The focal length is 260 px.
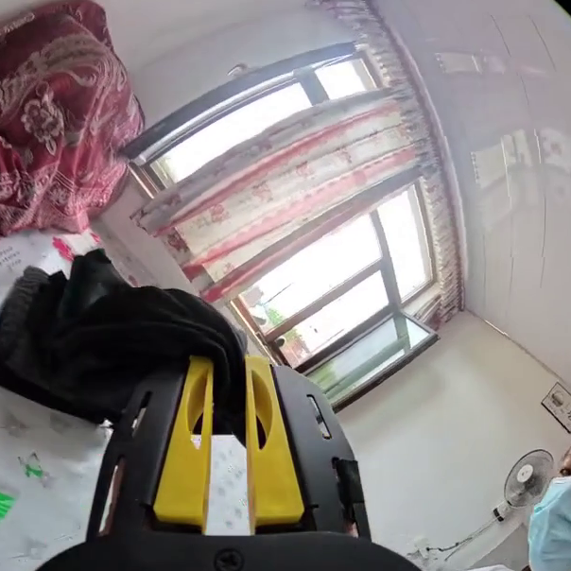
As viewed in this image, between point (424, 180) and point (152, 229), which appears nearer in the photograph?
point (152, 229)

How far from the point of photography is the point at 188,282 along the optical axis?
6.153 feet

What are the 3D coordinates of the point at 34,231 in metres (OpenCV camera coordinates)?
(-0.910, -0.279, 0.714)

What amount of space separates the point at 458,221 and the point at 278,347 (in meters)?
2.394

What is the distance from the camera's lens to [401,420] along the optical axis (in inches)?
94.09

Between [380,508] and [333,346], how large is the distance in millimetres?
1812

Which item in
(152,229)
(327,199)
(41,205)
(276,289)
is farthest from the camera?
(276,289)

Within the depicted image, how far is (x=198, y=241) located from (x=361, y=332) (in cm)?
216.7

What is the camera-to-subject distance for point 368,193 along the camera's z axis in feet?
7.150

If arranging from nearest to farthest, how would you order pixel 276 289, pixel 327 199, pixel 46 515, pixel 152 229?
1. pixel 46 515
2. pixel 152 229
3. pixel 327 199
4. pixel 276 289

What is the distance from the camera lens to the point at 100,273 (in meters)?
0.493

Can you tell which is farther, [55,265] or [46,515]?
[55,265]

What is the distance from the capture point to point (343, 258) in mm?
2750

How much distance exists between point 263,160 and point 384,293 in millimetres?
2123

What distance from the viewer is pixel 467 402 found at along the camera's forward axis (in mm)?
2229

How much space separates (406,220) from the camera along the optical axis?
2856 millimetres

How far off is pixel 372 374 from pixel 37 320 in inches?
116.43

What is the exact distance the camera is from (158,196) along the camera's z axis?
60.61 inches

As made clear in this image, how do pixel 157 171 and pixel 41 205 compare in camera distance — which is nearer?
pixel 41 205

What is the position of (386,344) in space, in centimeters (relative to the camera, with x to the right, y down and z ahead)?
(120.7, 63.8, 300.8)

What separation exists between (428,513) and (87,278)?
2.766 metres

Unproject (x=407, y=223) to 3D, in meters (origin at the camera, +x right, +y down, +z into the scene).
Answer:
(1.370, -0.738, 2.878)

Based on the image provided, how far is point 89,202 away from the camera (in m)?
1.139
